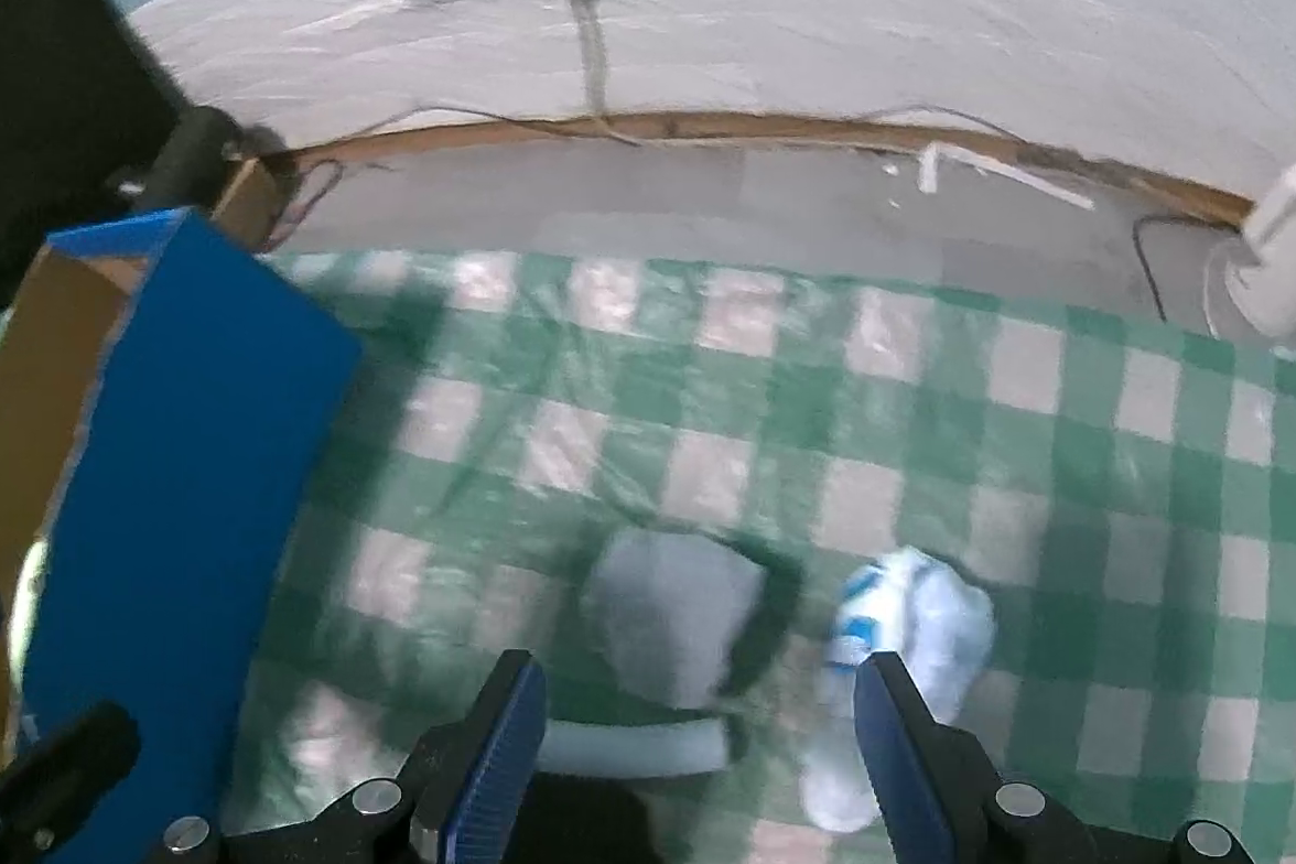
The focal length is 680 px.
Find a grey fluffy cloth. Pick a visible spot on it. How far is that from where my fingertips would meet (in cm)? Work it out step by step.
Where the fingertips would meet: at (706, 684), depth ≈ 12.9 cm
Grey fluffy cloth: at (665, 602), depth ≈ 20.2 cm
Forward = object depth − fingertip depth = 20.2 − 12.9 = 7.3 cm
Right of the fingertips ≈ -1.2 cm
Down from the fingertips ≈ -0.5 cm
Total distance = √(forward² + right² + down²) = √(7.3² + (-1.2)² + (-0.5)²) = 7.4 cm
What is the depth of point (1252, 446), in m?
0.228
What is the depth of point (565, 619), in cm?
24.9
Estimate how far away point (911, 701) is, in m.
0.098
